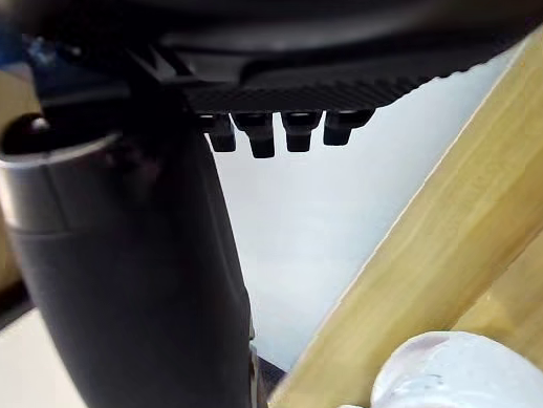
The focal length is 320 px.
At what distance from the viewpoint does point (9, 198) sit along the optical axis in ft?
0.162

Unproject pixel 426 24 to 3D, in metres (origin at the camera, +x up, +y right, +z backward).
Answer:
(0.027, 0.023, -0.046)

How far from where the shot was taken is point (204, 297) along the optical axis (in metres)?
0.061

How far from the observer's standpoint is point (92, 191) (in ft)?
0.154

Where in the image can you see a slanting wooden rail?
(425, 247)

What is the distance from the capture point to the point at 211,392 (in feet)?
0.208

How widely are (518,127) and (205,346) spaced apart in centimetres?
15.8

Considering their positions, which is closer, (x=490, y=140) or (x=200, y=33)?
(x=200, y=33)

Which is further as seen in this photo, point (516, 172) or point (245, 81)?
point (516, 172)

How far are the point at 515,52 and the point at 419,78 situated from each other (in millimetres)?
119

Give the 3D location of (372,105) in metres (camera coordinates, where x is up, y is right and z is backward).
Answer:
(0.023, 0.024, -0.073)

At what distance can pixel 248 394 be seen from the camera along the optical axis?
73 mm

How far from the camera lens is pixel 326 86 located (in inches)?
2.45

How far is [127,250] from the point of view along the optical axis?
0.168ft

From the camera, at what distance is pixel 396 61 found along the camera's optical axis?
0.174 ft

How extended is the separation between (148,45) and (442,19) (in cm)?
4.4
